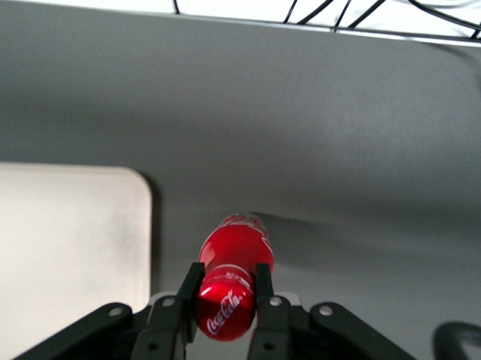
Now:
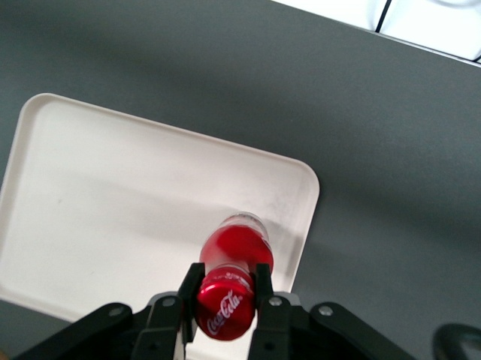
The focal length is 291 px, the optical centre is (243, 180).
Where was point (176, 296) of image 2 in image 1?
on the gripper
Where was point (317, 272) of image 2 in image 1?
[172, 275]
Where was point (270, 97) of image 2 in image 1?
[79, 107]
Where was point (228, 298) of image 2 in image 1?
moved
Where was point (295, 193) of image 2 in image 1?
[130, 200]
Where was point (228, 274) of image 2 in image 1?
moved
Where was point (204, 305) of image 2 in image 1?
moved
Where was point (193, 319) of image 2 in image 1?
on the gripper
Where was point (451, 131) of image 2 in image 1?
[271, 99]
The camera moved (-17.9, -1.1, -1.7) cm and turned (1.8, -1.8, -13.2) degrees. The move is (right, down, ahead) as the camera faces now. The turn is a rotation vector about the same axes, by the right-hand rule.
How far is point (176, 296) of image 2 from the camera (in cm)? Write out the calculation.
Match in image 1: it moves with the camera, so can't triangulate
Estimated depth ~ 11.6 cm
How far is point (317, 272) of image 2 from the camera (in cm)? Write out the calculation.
Match in image 1: (172, 275)
Lens distortion: small
With the camera's turn undone = (172, 275) rotated by (-1.8, 1.8, 13.2) degrees = (160, 267)
Disparity in x = 160 - 317 = -157 px
Pixels from centre = 160 - 243 = -83 px
Depth = (focal length * move right - pixels from centre * move ahead) / disparity = (291 * (-17.9) - (-83) * (-1.7)) / (-157) = (-5208.9 - 141.1) / (-157) = -5350 / (-157) = 34.1 cm
